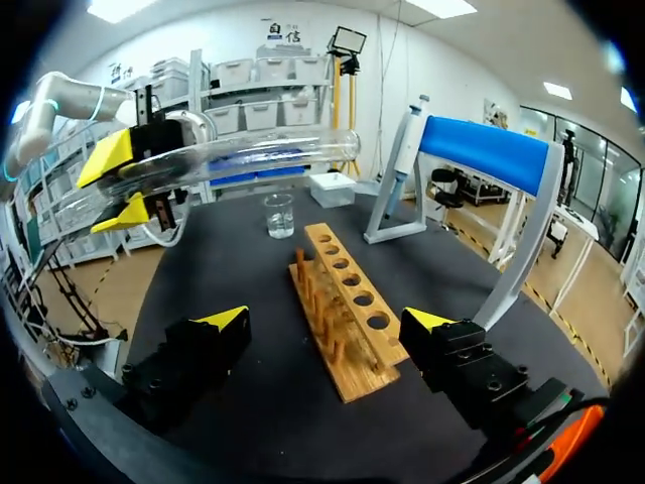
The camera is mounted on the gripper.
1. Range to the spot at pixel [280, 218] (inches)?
17.3in
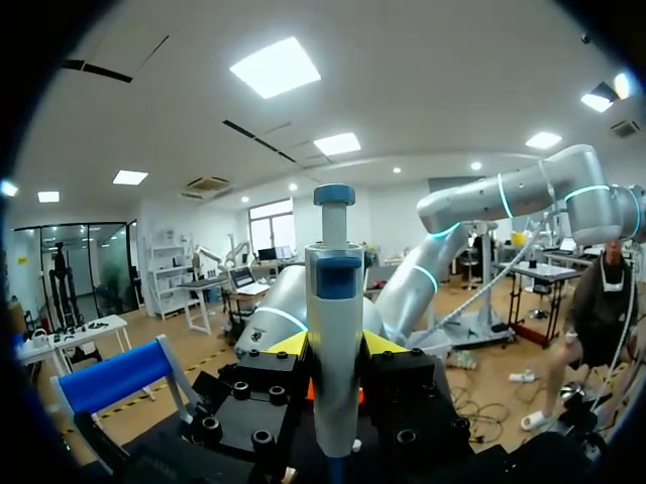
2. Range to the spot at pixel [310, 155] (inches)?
131.2in
